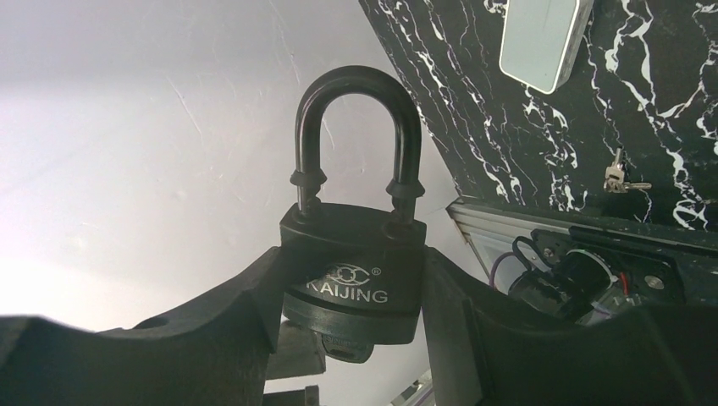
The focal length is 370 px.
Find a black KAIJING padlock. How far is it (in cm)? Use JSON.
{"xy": [357, 304], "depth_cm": 13.6}
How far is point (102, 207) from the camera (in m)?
0.560
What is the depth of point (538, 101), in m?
0.413
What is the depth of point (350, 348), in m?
0.153
